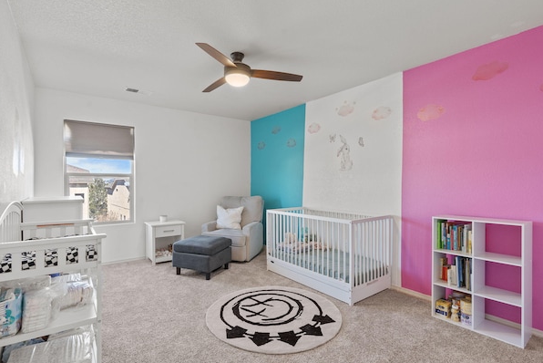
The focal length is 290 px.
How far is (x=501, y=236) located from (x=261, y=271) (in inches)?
100

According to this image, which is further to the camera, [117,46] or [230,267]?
[230,267]

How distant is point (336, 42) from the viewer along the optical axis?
8.01 feet

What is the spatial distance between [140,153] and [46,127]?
3.76 ft

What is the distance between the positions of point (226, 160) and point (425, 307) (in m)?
3.71

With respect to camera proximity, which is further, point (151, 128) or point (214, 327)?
point (151, 128)

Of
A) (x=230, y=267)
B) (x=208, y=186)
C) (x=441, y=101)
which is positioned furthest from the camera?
(x=208, y=186)

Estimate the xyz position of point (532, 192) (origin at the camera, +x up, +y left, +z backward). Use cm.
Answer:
(-9, -202, -226)

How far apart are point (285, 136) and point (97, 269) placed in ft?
11.8

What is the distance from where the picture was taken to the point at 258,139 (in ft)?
17.3

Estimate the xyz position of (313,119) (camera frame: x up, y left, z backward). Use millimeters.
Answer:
(886, -609, -4154)

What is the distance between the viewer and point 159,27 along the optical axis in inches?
86.0

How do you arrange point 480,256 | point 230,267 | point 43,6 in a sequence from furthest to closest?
point 230,267, point 480,256, point 43,6

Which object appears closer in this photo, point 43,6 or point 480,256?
point 43,6

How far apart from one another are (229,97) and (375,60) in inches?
77.9

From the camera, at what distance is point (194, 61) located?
2.78m

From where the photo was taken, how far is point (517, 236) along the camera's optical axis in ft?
7.63

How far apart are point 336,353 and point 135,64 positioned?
10.2 ft

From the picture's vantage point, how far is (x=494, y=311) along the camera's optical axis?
8.05 feet

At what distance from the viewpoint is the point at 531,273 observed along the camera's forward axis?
88.4 inches

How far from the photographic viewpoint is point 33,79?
10.6 ft

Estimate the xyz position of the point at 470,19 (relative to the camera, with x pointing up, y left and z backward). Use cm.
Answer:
(117, -144, -211)

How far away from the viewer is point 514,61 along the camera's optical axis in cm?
236
